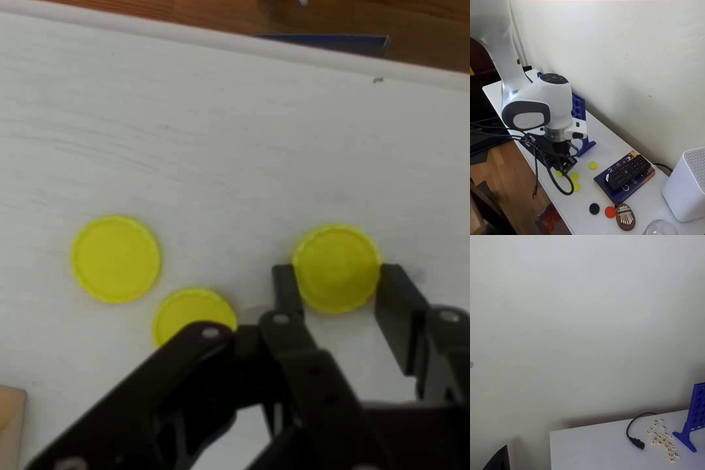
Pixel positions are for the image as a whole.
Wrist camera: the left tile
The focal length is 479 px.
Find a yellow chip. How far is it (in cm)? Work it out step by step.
Position in the image: (336, 261)
Opposite edges: (325, 224), (350, 311)
Span in the image = sqrt((350 - 325)^2 + (311 - 224)^2) = 91 px
True span: about 3.3 cm
Distance = focal length * true span / span in the image = 479 * 3.3 / 91 = 17.4 cm
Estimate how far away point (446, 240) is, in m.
0.171
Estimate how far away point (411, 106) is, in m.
0.163
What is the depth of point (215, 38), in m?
0.163
